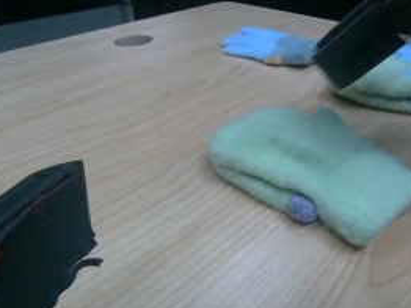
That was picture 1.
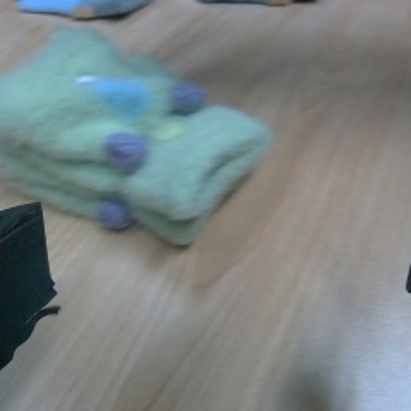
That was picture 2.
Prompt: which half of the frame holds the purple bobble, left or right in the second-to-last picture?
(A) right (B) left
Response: A

